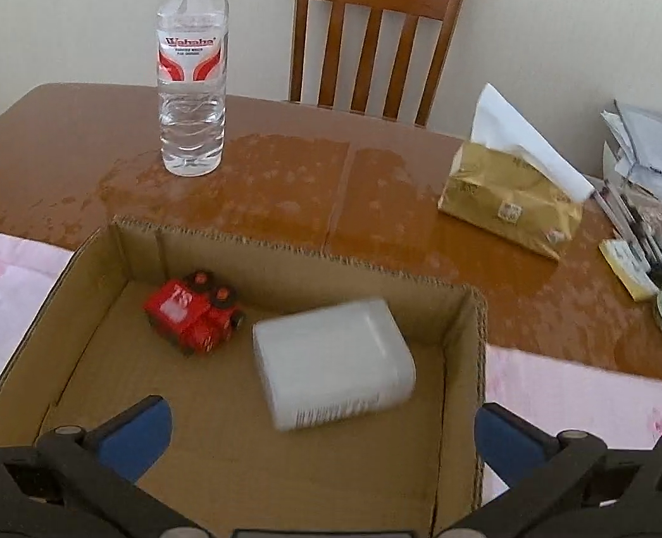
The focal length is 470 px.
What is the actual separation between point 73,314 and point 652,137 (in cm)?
119.4

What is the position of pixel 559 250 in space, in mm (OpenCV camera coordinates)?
(213, -19, 404)

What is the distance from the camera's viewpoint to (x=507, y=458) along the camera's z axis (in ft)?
0.35

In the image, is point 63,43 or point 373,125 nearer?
point 373,125

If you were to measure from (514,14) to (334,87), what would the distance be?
482mm

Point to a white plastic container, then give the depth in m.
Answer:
(333, 362), 0.256 m

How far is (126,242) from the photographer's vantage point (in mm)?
297

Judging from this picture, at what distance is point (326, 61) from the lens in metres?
1.05

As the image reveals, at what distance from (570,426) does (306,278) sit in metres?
0.22

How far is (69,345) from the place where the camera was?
0.26m

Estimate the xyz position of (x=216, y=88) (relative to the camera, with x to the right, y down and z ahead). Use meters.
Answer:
(-0.098, -0.156, 0.379)

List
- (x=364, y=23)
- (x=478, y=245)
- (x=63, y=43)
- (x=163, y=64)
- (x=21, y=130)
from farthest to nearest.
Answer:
(x=63, y=43)
(x=364, y=23)
(x=21, y=130)
(x=478, y=245)
(x=163, y=64)

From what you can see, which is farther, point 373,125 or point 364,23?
point 364,23

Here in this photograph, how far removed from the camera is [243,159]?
463 mm

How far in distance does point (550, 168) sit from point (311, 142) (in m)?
0.25

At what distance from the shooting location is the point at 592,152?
3.804 ft

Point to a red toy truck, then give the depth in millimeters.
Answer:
(194, 318), 278 millimeters

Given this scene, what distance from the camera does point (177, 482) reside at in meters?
0.24

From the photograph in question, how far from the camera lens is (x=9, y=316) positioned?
0.983 ft
